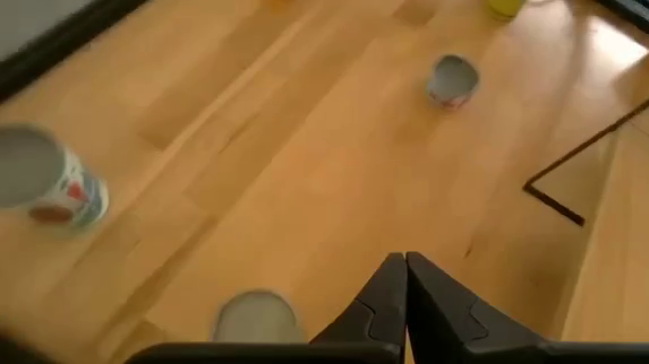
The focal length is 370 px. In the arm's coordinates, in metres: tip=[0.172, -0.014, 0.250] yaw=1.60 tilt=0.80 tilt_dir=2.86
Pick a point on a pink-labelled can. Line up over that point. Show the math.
Pink-labelled can: at (49, 184)
Where the gripper would land: (292, 332)
Gap right in the picture ≈ -0.194 m
Gap up in the picture ≈ 0.095 m
Picture right, in the arm's axes = (cos(yaw), sin(yaw)) = (cos(1.60), sin(1.60)) = (-0.029, 1.000)
Picture up, in the arm's axes = (-sin(yaw), cos(yaw)) = (-1.000, -0.029)
Move = gap right * picture right + gap up * picture up = -0.194 * (-0.029, 1.000) + 0.095 * (-1.000, -0.029) = (-0.089, -0.197) m
Target = tip + move = (0.172, -0.014) + (-0.089, -0.197) = (0.083, -0.211) m
Distance to move = sqrt((-0.089)^2 + (-0.197)^2) = 0.216 m
Lined up to begin with (within 0.02 m)? 0.216 >= 0.02, so no
